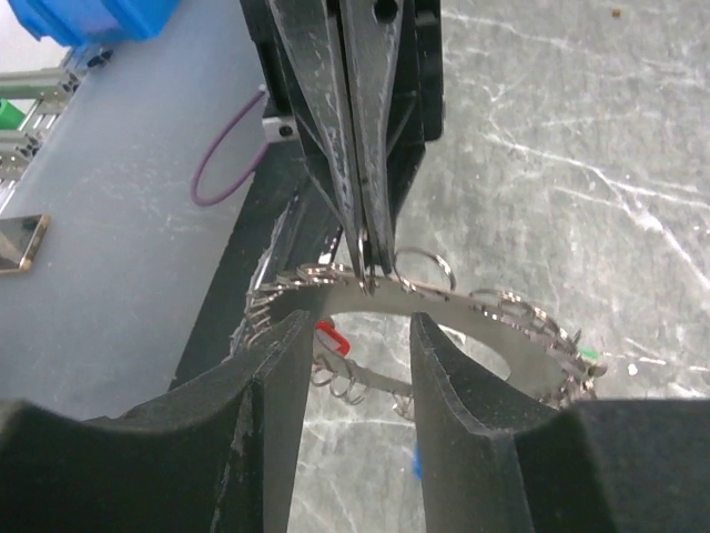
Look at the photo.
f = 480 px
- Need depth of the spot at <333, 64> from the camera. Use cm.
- The depth is 15.1 cm.
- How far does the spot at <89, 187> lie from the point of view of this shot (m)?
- Roughly 0.618 m.
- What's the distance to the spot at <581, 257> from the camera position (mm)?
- The depth is 378 mm.
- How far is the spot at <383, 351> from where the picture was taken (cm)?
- It's 39.9 cm away.
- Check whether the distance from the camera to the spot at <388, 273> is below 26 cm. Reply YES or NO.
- YES
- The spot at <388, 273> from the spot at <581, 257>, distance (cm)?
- It comes to 28.6 cm.
